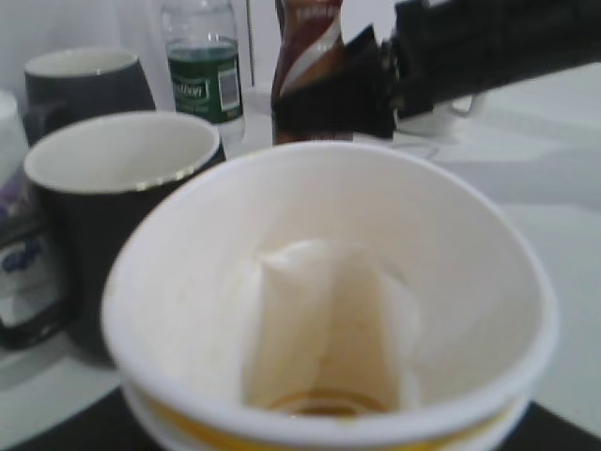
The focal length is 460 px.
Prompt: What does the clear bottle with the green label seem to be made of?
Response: Clear plastic.

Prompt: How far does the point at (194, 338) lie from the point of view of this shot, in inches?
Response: It's 3.6 inches away.

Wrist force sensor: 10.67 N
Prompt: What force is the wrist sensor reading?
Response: The wrist force sensor reads 10.67 N.

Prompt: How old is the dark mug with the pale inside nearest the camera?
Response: Can't tell from a photo.

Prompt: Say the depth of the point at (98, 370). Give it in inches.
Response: The depth is 8.0 inches.

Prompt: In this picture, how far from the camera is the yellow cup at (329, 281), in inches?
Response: The camera is 4.5 inches from the yellow cup at (329, 281).

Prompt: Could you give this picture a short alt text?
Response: A white-rimmed cup in front of dark mugs and bottles on a pale surface, with a dark gripper-like shape at the upper right.

